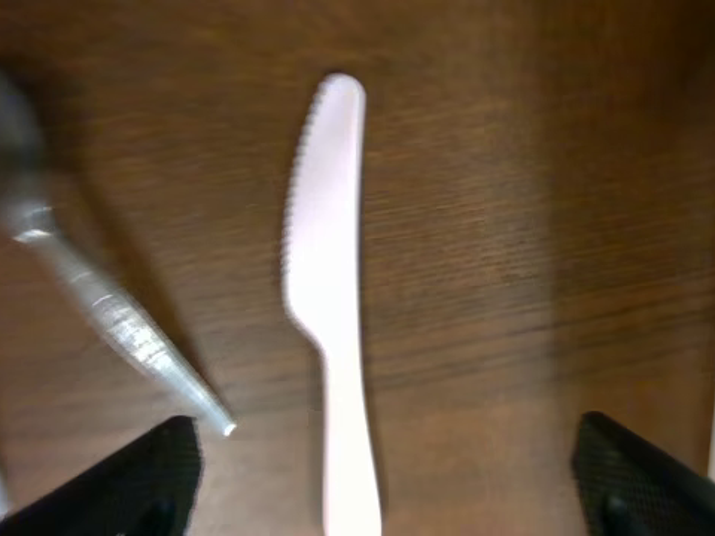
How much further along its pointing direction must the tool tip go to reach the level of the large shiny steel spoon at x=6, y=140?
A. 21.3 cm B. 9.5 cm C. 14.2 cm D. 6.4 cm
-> D
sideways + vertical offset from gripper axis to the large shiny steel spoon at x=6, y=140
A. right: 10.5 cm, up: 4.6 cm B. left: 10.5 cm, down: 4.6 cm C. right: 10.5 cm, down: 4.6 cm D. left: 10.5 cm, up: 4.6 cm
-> D
